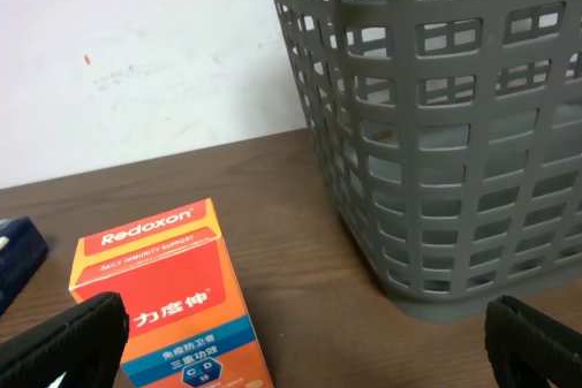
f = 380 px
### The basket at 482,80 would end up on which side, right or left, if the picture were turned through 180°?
left

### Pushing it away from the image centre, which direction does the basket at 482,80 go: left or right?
right

